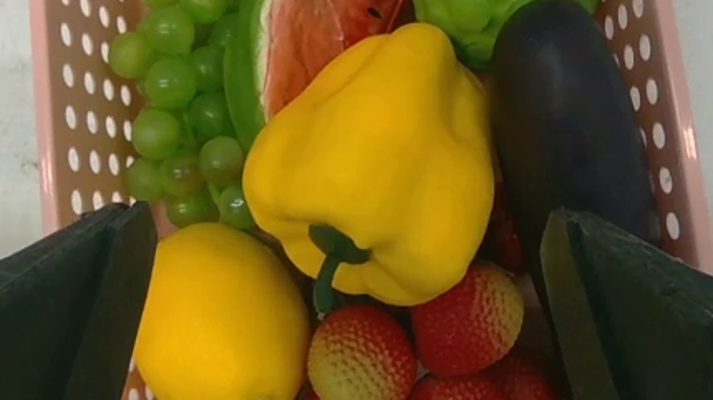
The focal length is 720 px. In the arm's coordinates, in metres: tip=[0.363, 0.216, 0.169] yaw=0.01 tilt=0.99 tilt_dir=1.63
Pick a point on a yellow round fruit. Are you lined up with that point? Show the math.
Yellow round fruit: pixel (226, 326)
Going straight down, the gripper lands at: (360, 217)
Gap right in the picture ≈ -0.046 m
Gap up in the picture ≈ -0.036 m
Picture right, in the arm's axes = (cos(yaw), sin(yaw)) = (cos(0.01), sin(0.01)) = (1.000, 0.010)
Picture up, in the arm's axes = (-sin(yaw), cos(yaw)) = (-0.010, 1.000)
Move = gap right × picture right + gap up × picture up = -0.046 × (1.000, 0.010) + (-0.036) × (-0.010, 1.000) = (-0.046, -0.036) m
New position = tip + move = (0.363, 0.216) + (-0.046, -0.036) = (0.317, 0.180) m
Length of the move = √((-0.046)² + (-0.036)²) = 0.058 m
Lined up (within 0.02 m)? 0.058 ≥ 0.02, so no
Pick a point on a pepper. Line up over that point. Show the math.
Pepper: pixel (367, 171)
Going straight down, the gripper lands at: (360, 217)
Gap right in the picture ≈ 0.001 m
Gap up in the picture ≈ 0.012 m
Picture right, in the arm's axes = (cos(yaw), sin(yaw)) = (cos(0.01), sin(0.01)) = (1.000, 0.010)
Picture up, in the arm's axes = (-sin(yaw), cos(yaw)) = (-0.010, 1.000)
Move = gap right × picture right + gap up × picture up = 0.001 × (1.000, 0.010) + 0.012 × (-0.010, 1.000) = (0.001, 0.012) m
New position = tip + move = (0.363, 0.216) + (0.001, 0.012) = (0.364, 0.228) m
Length of the move = √(0.001² + 0.012²) = 0.012 m
Lined up to begin with (within 0.02 m)? 0.012 < 0.02, so yes
